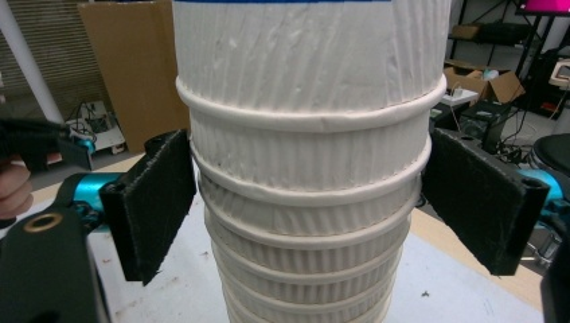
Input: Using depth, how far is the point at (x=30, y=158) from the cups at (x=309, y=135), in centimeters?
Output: Roughly 34.3 cm in a straight line.
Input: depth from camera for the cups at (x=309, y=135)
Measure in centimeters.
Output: Depth: 5.7 cm.
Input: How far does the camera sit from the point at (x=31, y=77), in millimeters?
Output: Maybe 1668 mm.
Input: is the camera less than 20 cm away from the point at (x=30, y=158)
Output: no
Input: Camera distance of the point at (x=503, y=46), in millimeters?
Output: 2505 mm or so.
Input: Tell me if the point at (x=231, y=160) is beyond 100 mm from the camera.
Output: no
